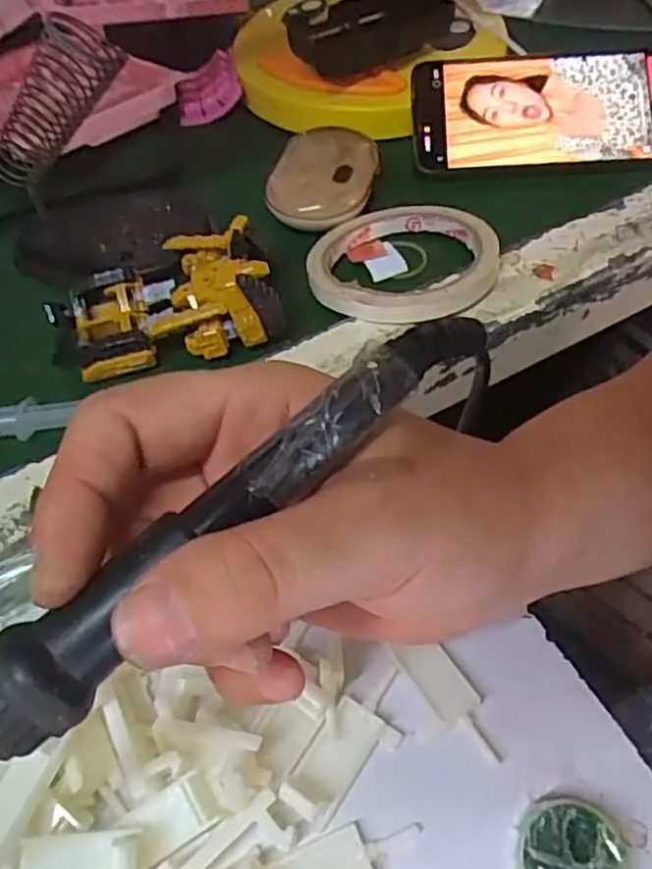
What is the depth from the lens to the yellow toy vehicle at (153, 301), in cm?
34.9
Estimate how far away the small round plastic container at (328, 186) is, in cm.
41.4
